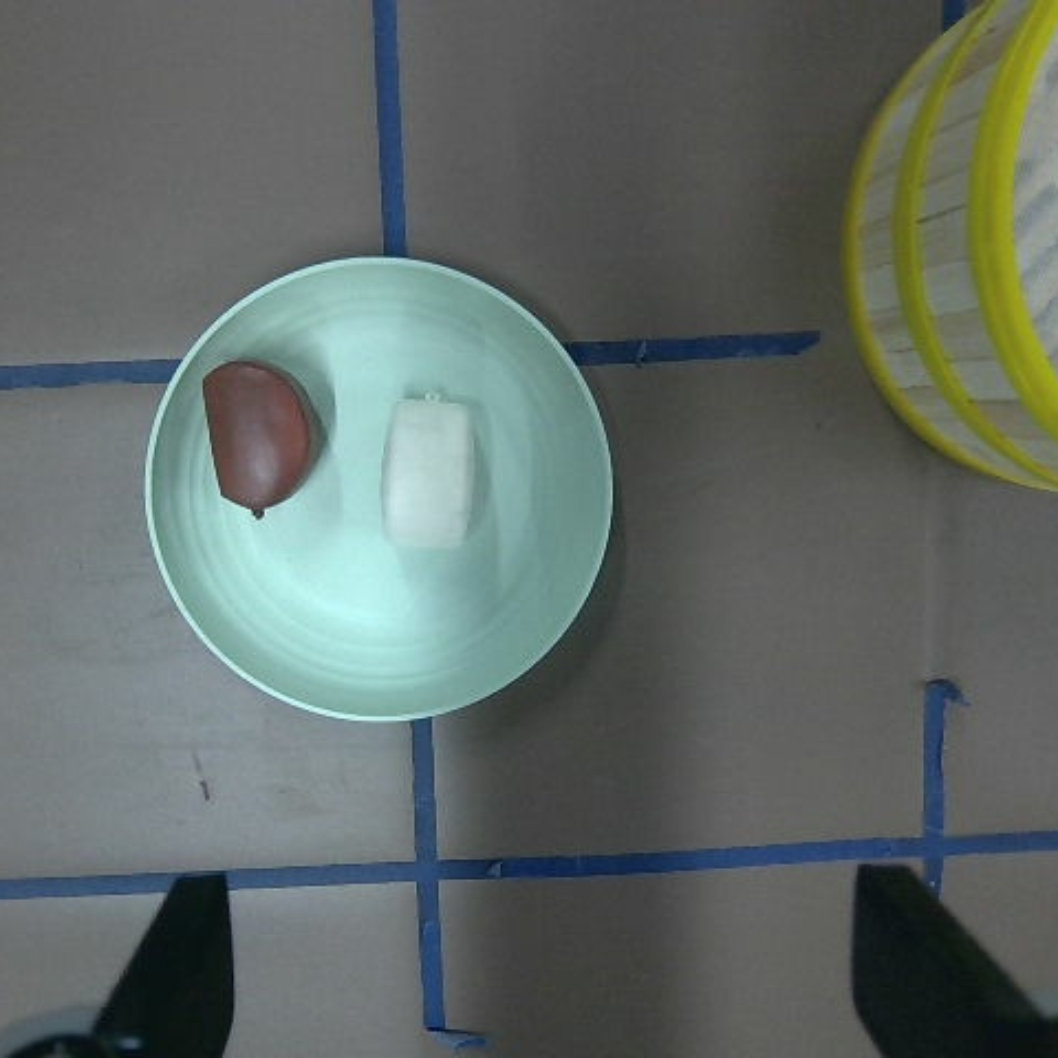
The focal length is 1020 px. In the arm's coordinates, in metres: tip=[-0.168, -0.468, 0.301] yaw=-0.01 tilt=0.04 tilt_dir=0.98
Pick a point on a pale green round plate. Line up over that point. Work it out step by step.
Pale green round plate: at (349, 627)
Going straight down, the gripper lands at: (472, 607)
Error right in the image ≈ -0.057 m
Error up in the image ≈ -0.008 m
Image right, in the arm's axes = (cos(yaw), sin(yaw)) = (cos(-0.01), sin(-0.01)) = (1.000, -0.010)
Image up, in the arm's axes = (-sin(yaw), cos(yaw)) = (0.010, 1.000)
Move = error right × image right + error up × image up = -0.057 × (1.000, -0.010) + (-0.008) × (0.010, 1.000) = (-0.057, -0.007) m
New position = tip + move = (-0.168, -0.468) + (-0.057, -0.007) = (-0.225, -0.475) m
Length of the move = √((-0.057)² + (-0.007)²) = 0.057 m
Lined up already (within 0.02 m)? 0.057 ≥ 0.02, so no
